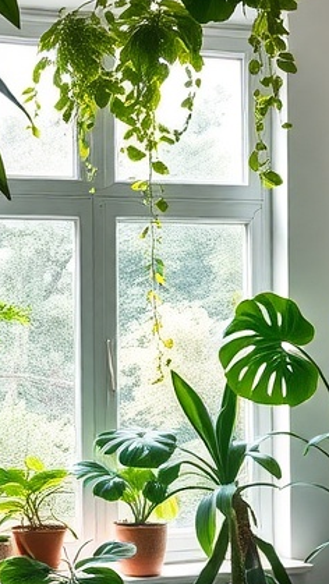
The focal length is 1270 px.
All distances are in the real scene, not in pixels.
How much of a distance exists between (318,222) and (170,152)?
1.98 feet

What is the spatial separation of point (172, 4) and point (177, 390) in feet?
4.93

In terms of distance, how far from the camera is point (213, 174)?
4.86m

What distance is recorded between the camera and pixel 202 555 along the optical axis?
473cm

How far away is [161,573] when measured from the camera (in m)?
4.43

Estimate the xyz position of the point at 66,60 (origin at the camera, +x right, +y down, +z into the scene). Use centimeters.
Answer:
(-26, -61, 348)

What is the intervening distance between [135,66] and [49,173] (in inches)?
54.6

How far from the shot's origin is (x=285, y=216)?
15.4 feet

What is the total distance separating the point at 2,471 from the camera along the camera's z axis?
429 centimetres

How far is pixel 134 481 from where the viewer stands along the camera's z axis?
439 centimetres

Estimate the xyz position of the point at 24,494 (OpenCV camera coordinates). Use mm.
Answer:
(-470, 676, 4236)

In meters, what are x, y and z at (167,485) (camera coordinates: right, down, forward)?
(0.01, 0.66, 4.30)

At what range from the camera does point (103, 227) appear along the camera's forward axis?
467cm

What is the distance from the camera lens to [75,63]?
347cm

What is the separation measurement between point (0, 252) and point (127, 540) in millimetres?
1114

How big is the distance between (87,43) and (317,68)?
1.51 metres

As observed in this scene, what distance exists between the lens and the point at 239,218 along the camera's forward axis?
486 cm

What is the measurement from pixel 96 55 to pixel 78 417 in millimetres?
1548
